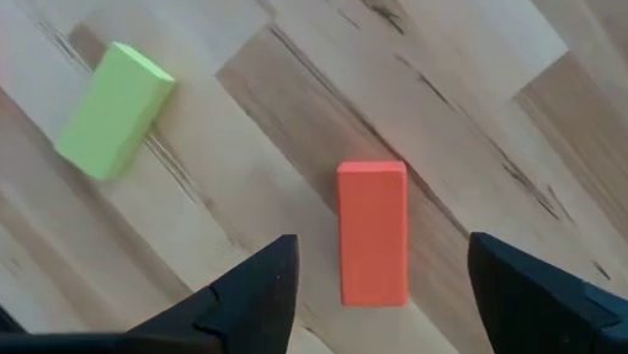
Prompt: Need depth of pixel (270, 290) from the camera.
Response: About 80 mm

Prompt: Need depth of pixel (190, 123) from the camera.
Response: About 207 mm

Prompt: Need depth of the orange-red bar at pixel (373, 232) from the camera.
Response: About 168 mm

